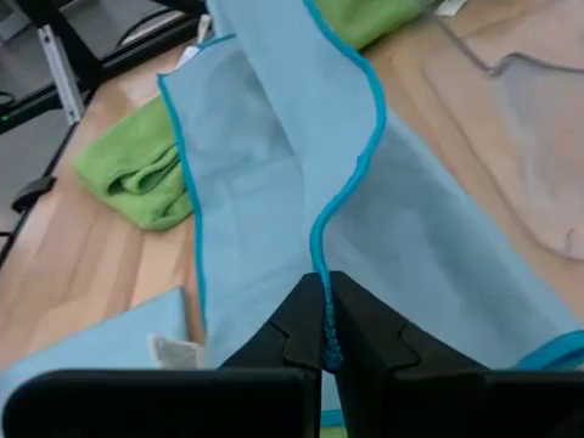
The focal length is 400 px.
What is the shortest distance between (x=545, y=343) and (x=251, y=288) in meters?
0.149

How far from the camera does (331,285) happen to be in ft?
0.313

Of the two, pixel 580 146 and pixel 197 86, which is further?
pixel 197 86

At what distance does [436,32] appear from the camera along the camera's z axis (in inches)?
13.58

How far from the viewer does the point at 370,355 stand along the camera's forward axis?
66mm

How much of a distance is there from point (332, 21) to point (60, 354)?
1.138 ft

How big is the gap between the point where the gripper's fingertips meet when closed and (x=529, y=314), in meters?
0.103

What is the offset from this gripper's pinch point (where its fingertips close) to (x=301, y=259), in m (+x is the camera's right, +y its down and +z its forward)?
(-0.003, 0.006, 0.129)

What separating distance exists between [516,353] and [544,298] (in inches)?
1.00

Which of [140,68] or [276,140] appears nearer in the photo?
[276,140]

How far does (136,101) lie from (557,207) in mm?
502

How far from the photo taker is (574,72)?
0.251 metres

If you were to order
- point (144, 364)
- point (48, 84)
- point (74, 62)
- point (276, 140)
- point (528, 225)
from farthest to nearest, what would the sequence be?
point (48, 84) → point (74, 62) → point (276, 140) → point (144, 364) → point (528, 225)

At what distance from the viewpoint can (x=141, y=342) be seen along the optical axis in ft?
0.782

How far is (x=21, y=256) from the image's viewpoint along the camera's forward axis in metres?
0.382

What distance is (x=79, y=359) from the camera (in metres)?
0.250

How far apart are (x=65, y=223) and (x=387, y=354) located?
40.8 cm

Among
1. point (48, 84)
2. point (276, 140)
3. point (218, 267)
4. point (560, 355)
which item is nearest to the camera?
point (560, 355)

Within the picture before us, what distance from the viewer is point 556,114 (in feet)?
0.771

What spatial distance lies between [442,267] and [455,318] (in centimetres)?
2.7

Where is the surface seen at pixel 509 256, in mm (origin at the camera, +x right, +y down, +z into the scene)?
(98, 17, 179)

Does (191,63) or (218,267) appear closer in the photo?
(218,267)

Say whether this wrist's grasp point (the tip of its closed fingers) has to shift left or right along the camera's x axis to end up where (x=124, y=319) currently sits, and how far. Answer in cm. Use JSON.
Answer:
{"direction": "left", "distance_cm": 12.0}

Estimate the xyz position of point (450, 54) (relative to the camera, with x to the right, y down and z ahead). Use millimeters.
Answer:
(127, -132, 315)

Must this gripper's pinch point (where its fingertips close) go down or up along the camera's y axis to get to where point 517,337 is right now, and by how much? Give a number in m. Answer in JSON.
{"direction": "down", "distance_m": 0.029}

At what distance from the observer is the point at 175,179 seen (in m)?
0.333

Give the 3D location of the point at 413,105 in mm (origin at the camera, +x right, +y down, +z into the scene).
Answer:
(90, -85, 294)
